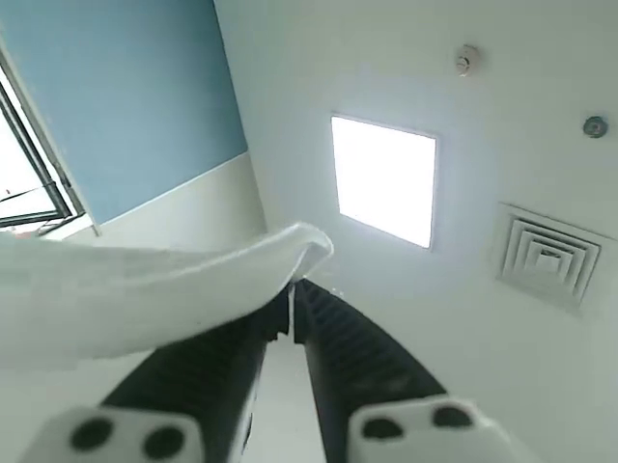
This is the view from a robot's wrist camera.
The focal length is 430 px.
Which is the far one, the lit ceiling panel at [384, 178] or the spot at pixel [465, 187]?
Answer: The lit ceiling panel at [384, 178]
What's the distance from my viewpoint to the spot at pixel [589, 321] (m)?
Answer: 0.904 metres
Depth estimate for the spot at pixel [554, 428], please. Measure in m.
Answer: 1.155 metres
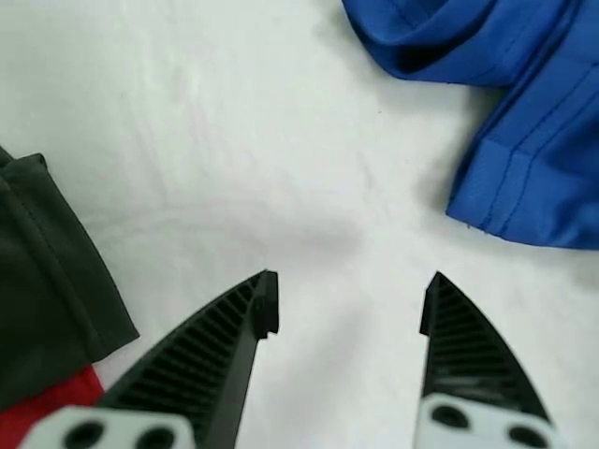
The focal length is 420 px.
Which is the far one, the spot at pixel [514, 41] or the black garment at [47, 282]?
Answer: The black garment at [47, 282]
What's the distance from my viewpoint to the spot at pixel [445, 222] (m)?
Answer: 0.153 metres
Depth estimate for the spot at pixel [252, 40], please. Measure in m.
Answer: 0.156 metres
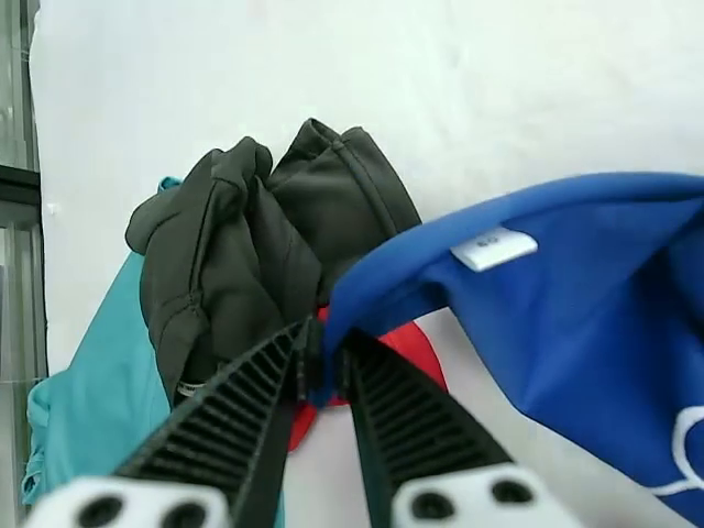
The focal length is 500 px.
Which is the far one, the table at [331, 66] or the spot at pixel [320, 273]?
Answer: The table at [331, 66]
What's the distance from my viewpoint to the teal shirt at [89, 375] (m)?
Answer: 0.335 metres
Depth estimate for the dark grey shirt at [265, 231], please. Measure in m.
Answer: 0.246 metres
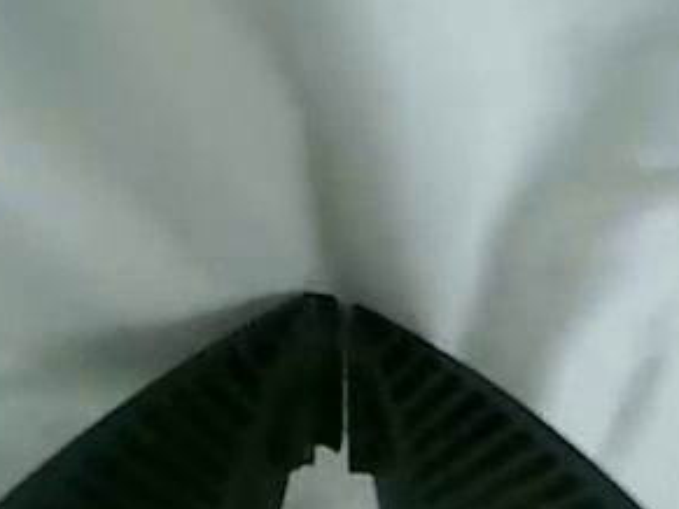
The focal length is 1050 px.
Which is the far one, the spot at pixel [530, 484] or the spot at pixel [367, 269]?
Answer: The spot at pixel [367, 269]
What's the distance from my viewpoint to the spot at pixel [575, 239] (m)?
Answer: 0.126 metres
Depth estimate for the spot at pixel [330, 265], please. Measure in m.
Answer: 0.125 metres
